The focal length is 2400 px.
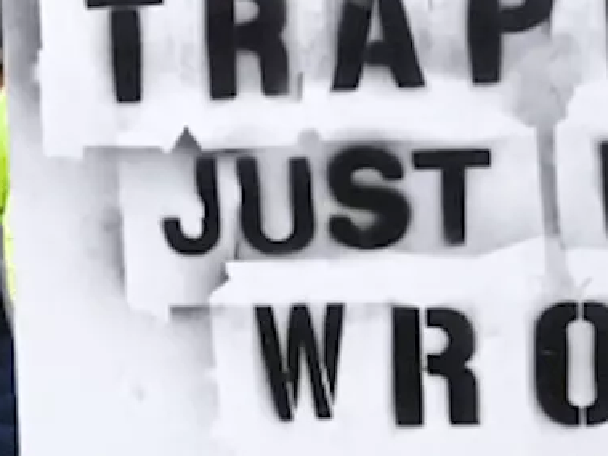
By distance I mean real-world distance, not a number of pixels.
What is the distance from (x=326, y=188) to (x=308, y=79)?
13cm

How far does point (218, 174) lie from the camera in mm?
2893

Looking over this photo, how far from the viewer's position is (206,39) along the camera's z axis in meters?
2.89

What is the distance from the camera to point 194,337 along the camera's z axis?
2.92 meters

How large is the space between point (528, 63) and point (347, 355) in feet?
1.33

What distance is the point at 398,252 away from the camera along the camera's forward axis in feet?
9.38

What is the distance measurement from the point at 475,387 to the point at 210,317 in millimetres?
332

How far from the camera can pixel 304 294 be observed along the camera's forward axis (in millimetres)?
2875

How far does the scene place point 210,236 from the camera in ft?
9.53

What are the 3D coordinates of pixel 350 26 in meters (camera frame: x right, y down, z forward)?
(0.05, -0.24, 2.85)

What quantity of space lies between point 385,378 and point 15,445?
203 cm

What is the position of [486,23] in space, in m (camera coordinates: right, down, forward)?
(0.21, -0.24, 2.82)

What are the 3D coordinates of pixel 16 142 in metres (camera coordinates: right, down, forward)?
(-0.36, -0.11, 2.96)

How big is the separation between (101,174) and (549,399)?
0.60 metres

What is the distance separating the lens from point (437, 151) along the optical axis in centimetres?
283

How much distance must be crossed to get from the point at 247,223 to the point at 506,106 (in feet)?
1.11

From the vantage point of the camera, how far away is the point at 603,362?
9.21ft

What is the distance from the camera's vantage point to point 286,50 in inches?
113
